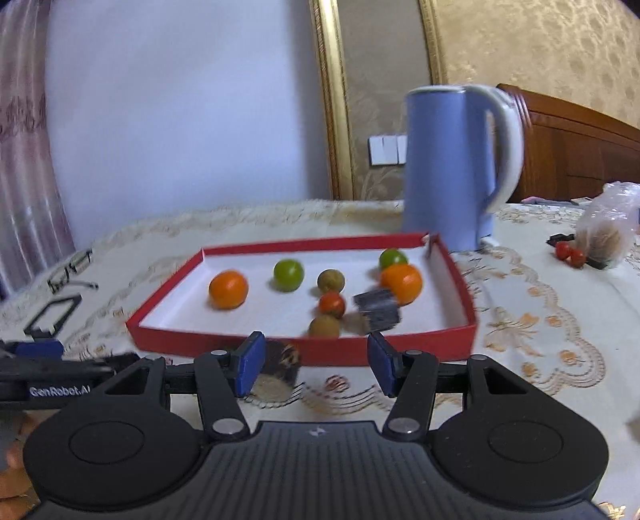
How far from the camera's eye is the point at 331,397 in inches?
7.87

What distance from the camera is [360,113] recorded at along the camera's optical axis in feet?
2.712

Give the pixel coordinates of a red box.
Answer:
[224,334]

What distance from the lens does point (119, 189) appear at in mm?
998

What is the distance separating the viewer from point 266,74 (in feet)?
2.785

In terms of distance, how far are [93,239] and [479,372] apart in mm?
1466

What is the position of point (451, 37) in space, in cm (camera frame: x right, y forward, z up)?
(47.0, 73.2, 79.8)

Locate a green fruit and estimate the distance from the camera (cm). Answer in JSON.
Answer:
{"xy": [288, 275], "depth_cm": 32.4}

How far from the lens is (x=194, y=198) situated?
102.3 cm

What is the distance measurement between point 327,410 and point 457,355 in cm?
10.7

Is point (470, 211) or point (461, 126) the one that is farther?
point (470, 211)

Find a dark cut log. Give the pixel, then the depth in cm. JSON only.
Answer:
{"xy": [280, 362], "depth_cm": 19.5}

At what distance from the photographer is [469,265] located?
34.5 centimetres

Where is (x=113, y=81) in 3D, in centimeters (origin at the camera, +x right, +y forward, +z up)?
(-80.2, 81.4, 73.6)

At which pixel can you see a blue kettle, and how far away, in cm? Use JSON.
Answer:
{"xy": [448, 168], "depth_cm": 35.0}

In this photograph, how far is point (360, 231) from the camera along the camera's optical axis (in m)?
0.493

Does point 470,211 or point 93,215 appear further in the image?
point 93,215

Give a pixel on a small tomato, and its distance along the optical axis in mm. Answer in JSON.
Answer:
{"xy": [332, 304], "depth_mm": 270}

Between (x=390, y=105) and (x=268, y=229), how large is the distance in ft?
1.960

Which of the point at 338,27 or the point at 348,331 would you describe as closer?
the point at 348,331

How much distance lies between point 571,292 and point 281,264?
1.136 ft

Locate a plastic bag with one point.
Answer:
(606, 224)

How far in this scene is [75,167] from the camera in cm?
94.5
